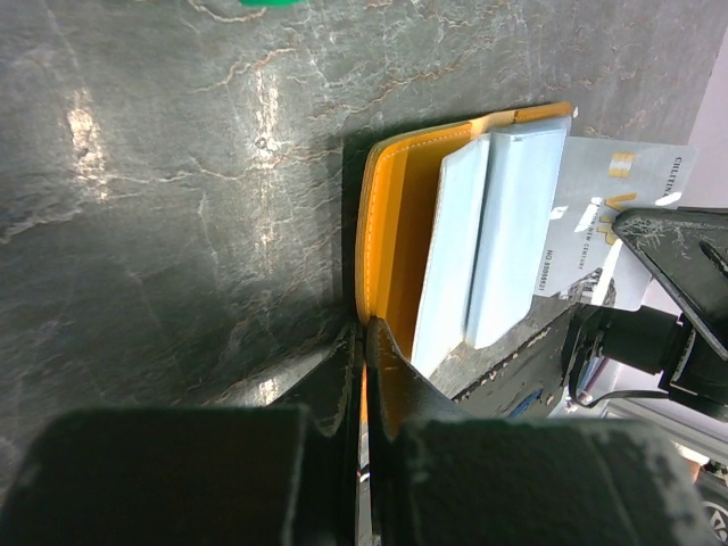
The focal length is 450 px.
How far is point (228, 206) from me, looking through this camera in centimeters? Format: JSON -> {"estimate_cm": 10.3}
Could you estimate how far point (664, 197) is from the camera in centimeters? Format: JSON -> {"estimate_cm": 19.8}
Out of point (661, 279) and point (553, 414), which is closer in? Format: JSON -> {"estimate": "point (661, 279)"}
Tell me the distance from the viewpoint to point (711, 261). [centimeters] Format: JSON -> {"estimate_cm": 19.9}
What's the camera depth reading for point (134, 152) in centimeters? Format: JSON -> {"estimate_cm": 8.4}
